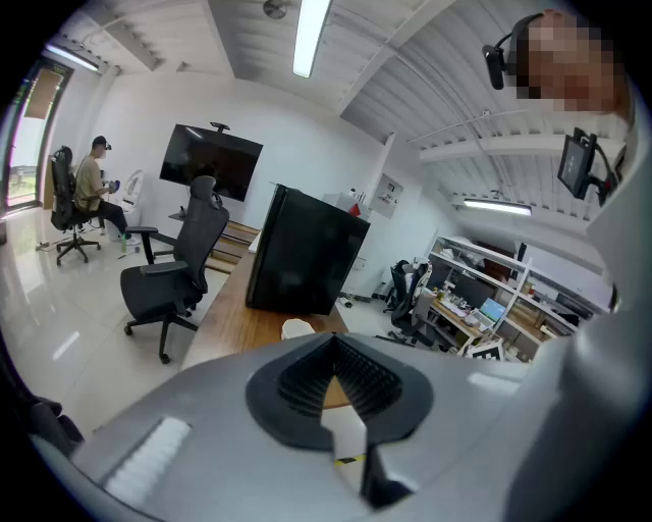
How far away does the point at (468, 281) sit from the point where this was shot? Tell me briefly.
=> I'd say 1.96 meters.
How far is the point at (346, 147) from where the picture was taken? Tell me briefly.
=> About 2.00 meters from the camera.
Which object lies further away from the lens, the point at (328, 314) or the point at (393, 165)? Tell me briefly.
=> My answer is the point at (393, 165).
Which of the two, the point at (375, 262) or the point at (246, 134), is further from the camera? Tell me briefly.
=> That's the point at (375, 262).
I want to know how far the point at (424, 128) is from the camera. Tell me briefly.
=> Around 1.59 meters.
Taking depth into account, what's the distance between the point at (346, 147) and the point at (393, 165)? Tell me briefly.
=> About 0.79 meters.
